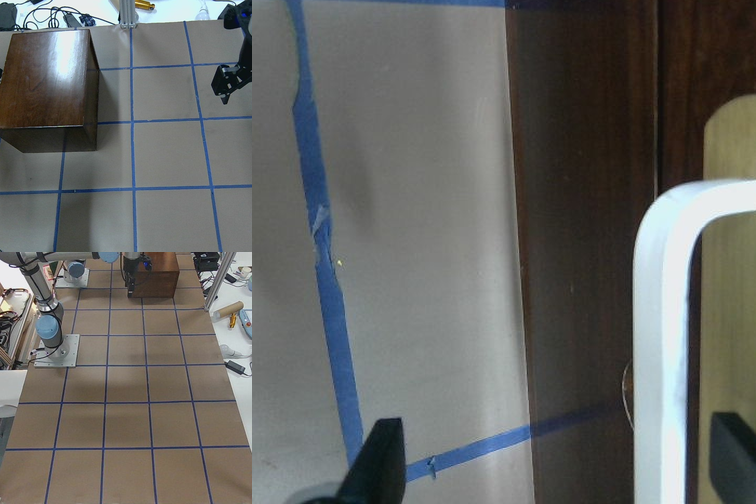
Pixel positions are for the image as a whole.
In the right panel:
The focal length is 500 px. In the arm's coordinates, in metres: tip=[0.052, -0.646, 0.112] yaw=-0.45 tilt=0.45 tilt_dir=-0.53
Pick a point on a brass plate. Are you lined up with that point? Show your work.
Brass plate: at (755, 289)
Going straight down, the gripper lands at: (443, 327)
Gap right in the picture ≈ 0.036 m
Gap up in the picture ≈ 0.050 m
Picture right, in the arm's axes = (cos(yaw), sin(yaw)) = (cos(-0.45), sin(-0.45)) = (0.900, -0.435)
Picture up, in the arm's axes = (-sin(yaw), cos(yaw)) = (0.435, 0.900)
Move = gap right × picture right + gap up × picture up = 0.036 × (0.900, -0.435) + 0.050 × (0.435, 0.900) = (0.054, 0.029) m
Goal = tip + move = (0.052, -0.646) + (0.054, 0.029) = (0.106, -0.617) m
Distance to move = √(0.054² + 0.029²) = 0.061 m
Lined up (within 0.02 m)? 0.061 ≥ 0.02, so no
